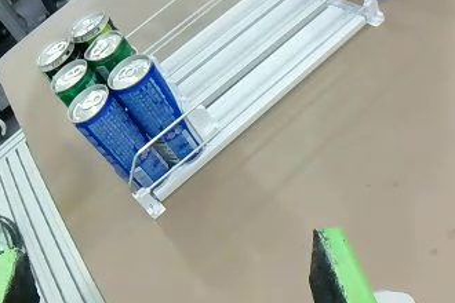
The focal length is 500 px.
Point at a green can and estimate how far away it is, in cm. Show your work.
Pixel: (76, 76)
Opposite edges: (56, 93), (90, 67)
Span in pixels = √((90 - 56)² + (93 - 67)²) = 43 px
Actual span ≈ 4.8 cm
Distance = focal length × actual span / span in pixels = 500 × 4.8 / 43 = 55.8 cm
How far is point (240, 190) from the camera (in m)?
0.527
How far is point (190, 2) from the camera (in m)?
0.849
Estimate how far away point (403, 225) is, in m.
0.416
